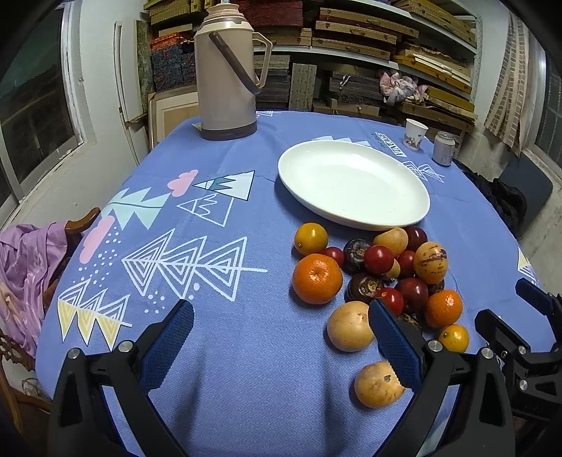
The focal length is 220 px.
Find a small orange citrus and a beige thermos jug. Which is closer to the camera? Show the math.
Small orange citrus: at (317, 276), depth: about 18.7 cm
Beige thermos jug: at (229, 86), depth: about 40.3 cm
Compare the depths: 18.7 < 40.3
Answer: small orange citrus
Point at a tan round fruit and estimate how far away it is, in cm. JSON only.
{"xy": [350, 332], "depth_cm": 15.8}
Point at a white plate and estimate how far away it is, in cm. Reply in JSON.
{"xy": [355, 186], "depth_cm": 34.8}
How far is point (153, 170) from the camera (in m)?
0.386
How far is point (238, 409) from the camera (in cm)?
13.4
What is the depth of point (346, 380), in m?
0.153
